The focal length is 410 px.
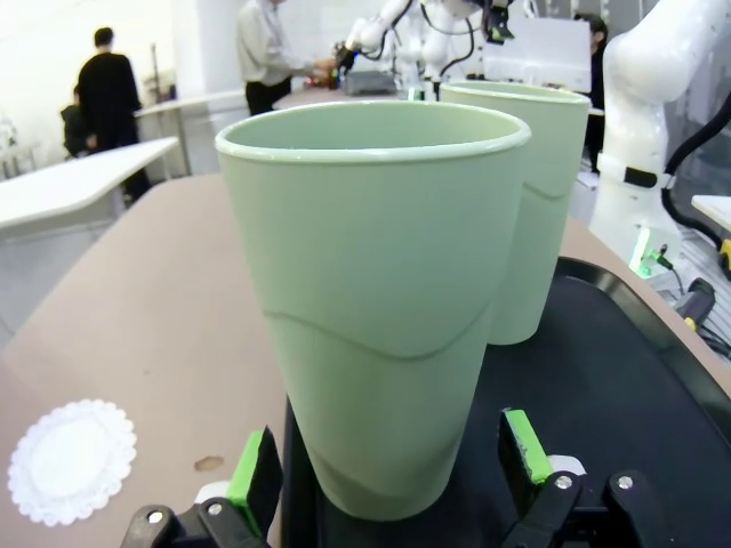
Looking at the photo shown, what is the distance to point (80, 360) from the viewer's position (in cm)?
26.7

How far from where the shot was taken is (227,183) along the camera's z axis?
0.316 ft

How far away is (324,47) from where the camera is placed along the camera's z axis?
422.8cm

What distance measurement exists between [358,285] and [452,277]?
0.02m

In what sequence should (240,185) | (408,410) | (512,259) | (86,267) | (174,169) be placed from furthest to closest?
(174,169)
(86,267)
(512,259)
(408,410)
(240,185)

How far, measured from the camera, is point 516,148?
8.6 centimetres

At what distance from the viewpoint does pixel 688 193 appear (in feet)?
8.41

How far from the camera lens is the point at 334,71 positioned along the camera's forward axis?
2050 mm

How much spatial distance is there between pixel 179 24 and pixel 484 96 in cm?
361.9

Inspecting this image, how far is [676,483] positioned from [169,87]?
4110mm

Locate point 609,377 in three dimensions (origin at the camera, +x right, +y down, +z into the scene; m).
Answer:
(0.156, 0.061, 0.229)

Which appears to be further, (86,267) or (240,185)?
(86,267)

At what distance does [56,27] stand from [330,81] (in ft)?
12.27

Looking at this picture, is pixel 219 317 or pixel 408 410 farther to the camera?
pixel 219 317

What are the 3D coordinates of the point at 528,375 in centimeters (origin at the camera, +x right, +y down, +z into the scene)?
(10.1, 5.8, 23.9)

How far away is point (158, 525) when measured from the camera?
7.2cm

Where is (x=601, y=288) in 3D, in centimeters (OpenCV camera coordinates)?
(19.8, 0.6, 30.9)

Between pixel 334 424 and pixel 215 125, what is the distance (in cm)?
360.0

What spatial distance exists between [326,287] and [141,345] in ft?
0.83

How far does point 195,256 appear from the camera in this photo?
1.324 ft

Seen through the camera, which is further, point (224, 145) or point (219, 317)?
point (219, 317)

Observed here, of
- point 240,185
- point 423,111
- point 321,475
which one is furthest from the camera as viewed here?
point 321,475

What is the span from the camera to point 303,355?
0.11 metres
